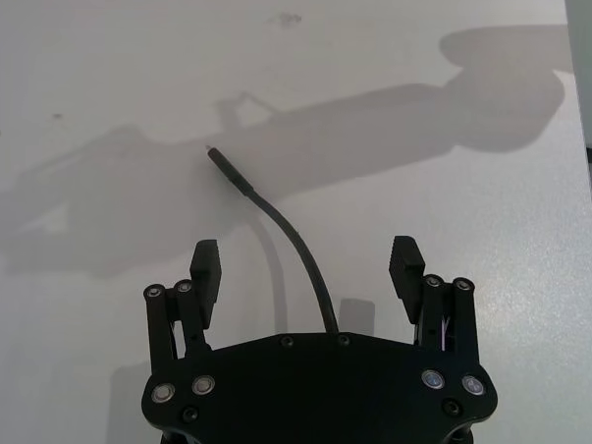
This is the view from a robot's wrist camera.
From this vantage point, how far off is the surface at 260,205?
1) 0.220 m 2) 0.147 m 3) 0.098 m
1
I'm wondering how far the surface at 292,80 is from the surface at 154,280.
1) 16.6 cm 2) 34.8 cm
1
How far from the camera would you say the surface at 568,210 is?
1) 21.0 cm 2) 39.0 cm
1
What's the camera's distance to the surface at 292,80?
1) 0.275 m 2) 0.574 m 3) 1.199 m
1
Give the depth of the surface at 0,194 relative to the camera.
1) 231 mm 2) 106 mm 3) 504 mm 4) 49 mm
1
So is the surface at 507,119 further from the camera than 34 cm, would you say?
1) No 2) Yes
1
